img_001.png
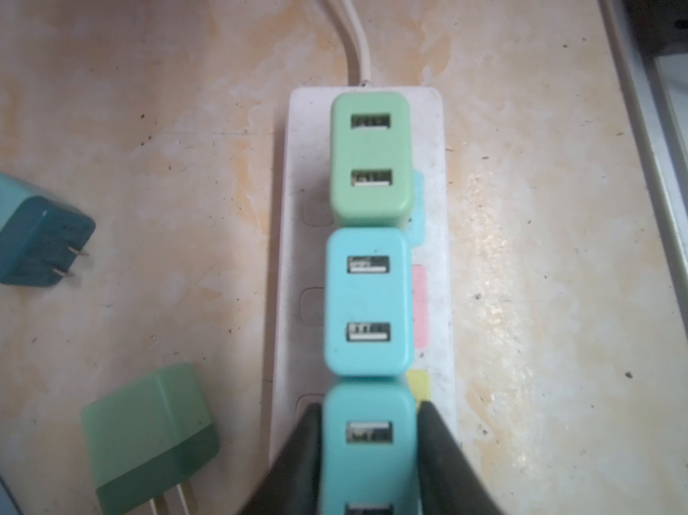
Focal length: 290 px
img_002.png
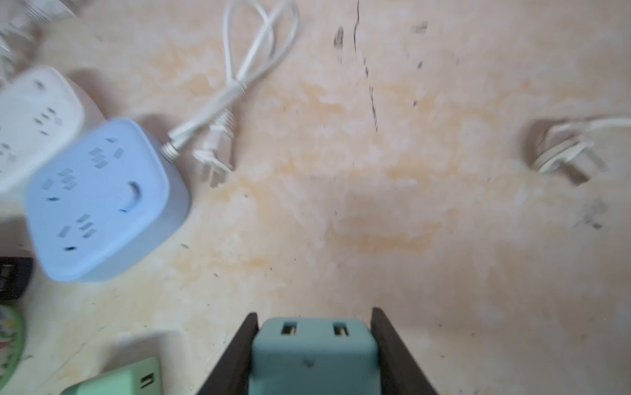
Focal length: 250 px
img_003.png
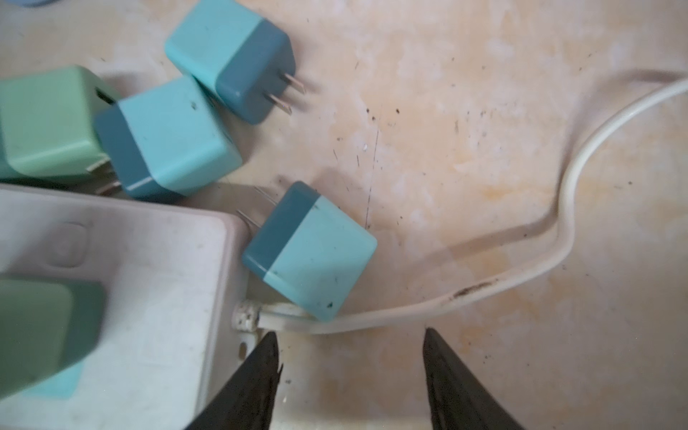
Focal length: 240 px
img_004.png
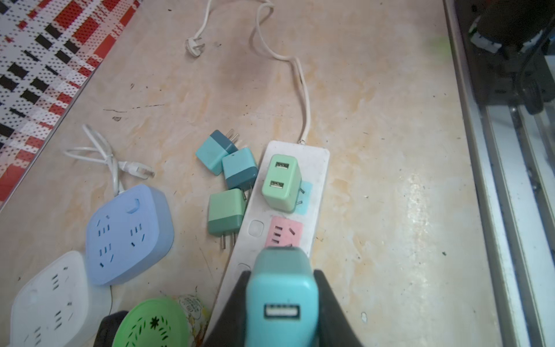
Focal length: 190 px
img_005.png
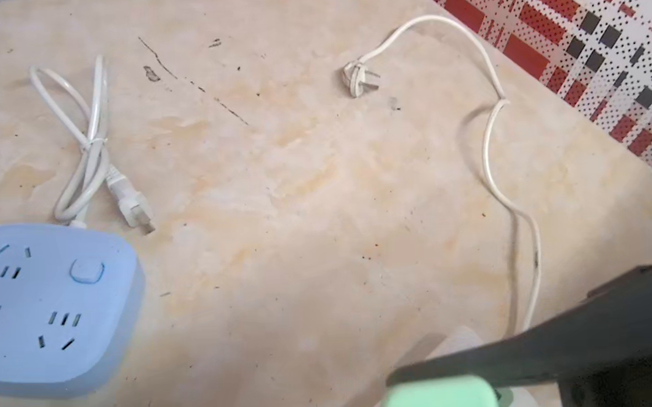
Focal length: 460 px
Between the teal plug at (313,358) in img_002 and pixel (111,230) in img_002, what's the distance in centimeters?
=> I get 16.4 cm.
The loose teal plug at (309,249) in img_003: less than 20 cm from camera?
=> Yes.
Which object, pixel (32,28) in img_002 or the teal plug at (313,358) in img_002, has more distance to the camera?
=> Pixel (32,28) in img_002 is more distant.
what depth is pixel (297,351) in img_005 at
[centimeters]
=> It's 32.7 cm away.
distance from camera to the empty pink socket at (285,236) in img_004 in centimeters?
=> Estimated at 19.9 cm.
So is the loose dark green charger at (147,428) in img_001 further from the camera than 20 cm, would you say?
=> No.
